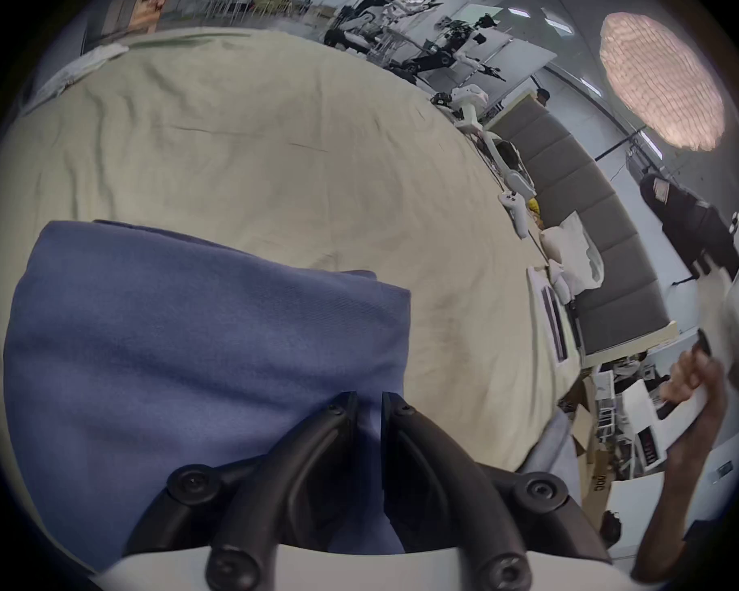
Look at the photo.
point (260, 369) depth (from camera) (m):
0.095
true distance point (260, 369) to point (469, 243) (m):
0.266
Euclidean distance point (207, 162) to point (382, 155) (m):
0.193
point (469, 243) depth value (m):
0.269
